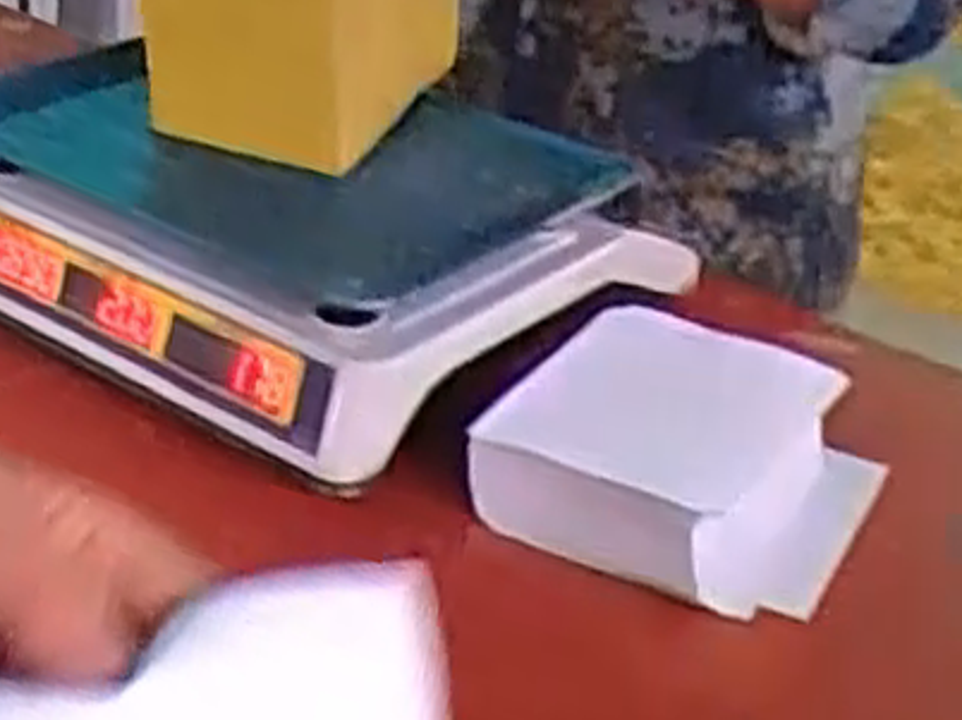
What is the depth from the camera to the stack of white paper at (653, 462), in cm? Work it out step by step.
Edge pixels: (476, 418), (848, 551)
Actual span parallel to the image plane ≈ 18.6 cm
Span in pixels = sqrt((848 - 476)^2 + (551 - 418)^2) = 395 px
Focal length ≈ 1680 px
Distance = focal length * actual span / span in pixels = 1680 * 18.6 / 395 = 79.1 cm
